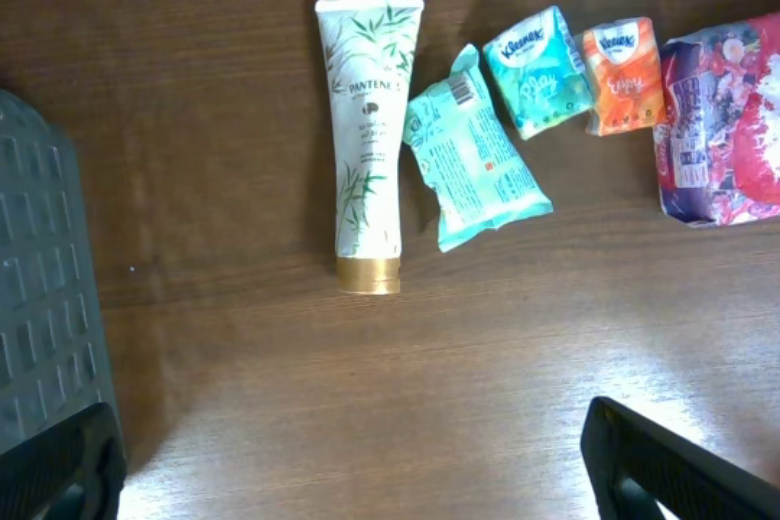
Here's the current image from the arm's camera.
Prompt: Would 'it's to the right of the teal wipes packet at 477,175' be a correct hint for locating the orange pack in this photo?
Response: yes

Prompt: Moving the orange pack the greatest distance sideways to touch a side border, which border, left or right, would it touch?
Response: left

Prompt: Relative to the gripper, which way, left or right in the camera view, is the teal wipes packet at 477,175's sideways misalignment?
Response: right

